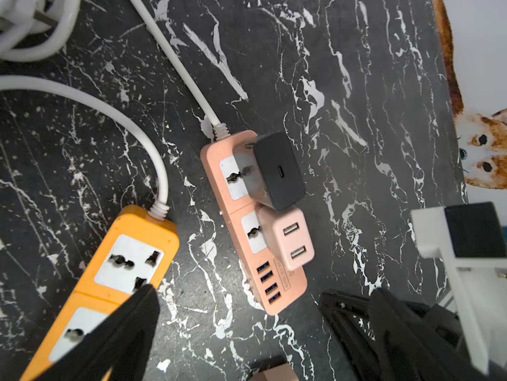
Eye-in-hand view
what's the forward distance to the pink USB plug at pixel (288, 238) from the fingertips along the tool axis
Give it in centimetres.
approximately 6.6 centimetres
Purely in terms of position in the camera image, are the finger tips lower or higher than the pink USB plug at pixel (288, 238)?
lower
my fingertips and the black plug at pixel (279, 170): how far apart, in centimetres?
approximately 8.2 centimetres
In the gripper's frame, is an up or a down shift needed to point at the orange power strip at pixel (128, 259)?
down
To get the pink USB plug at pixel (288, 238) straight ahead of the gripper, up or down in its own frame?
down
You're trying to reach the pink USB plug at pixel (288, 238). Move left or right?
right
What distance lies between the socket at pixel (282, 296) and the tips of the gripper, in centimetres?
approximately 13.8 centimetres
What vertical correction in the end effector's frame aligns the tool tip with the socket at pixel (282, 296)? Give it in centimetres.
down by 11.1 centimetres
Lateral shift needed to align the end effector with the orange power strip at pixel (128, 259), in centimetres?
left by 9.7 centimetres
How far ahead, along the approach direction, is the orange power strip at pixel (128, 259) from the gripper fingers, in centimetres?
approximately 5.6 centimetres
